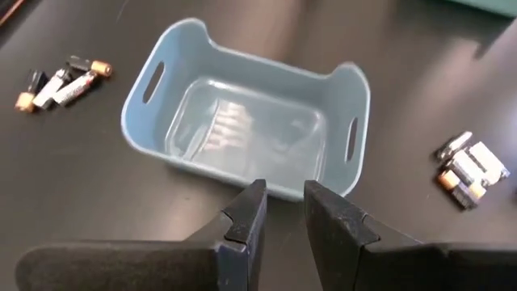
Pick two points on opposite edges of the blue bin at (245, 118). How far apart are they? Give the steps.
Real span: about 20.7 cm
Opposite edges: (137, 80), (365, 144)
Span in pixels = sqrt((365 - 137)^2 + (144 - 80)^2) = 237 px
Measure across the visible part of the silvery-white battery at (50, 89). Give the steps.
Real span: about 5.0 cm
Opposite edges: (38, 106), (66, 70)
Span in pixels = sqrt((66 - 38)^2 + (106 - 70)^2) = 46 px
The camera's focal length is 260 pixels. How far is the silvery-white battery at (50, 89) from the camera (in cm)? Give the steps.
Distance = focal length * real span / span in pixels = 260 * 5.0 / 46 = 28.3 cm
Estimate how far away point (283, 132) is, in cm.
30.8
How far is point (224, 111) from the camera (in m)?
0.309
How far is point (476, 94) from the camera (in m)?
0.372
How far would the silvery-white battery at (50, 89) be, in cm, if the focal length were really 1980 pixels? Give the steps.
Distance = focal length * real span / span in pixels = 1980 * 5.0 / 46 = 215.2 cm
